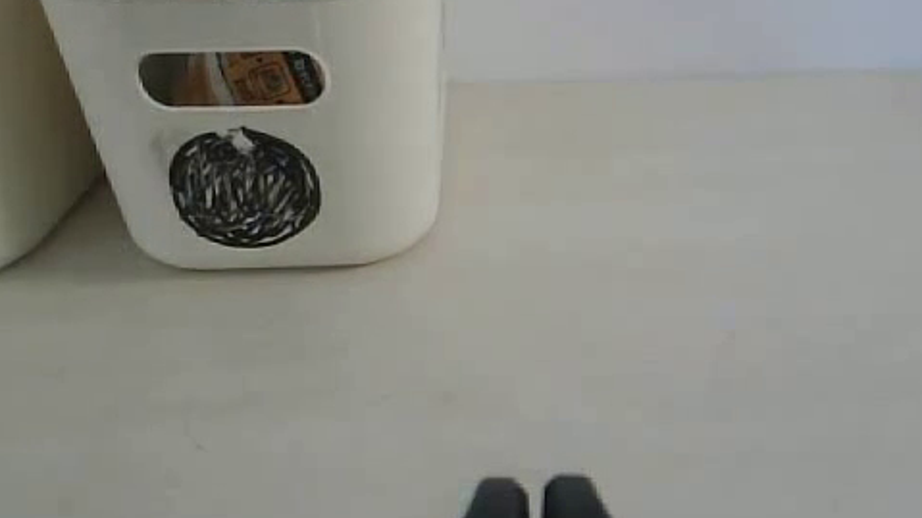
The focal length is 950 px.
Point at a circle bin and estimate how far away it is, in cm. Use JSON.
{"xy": [347, 164], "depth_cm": 43.9}
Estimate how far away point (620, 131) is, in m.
0.611
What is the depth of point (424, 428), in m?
0.387
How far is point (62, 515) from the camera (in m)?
0.351
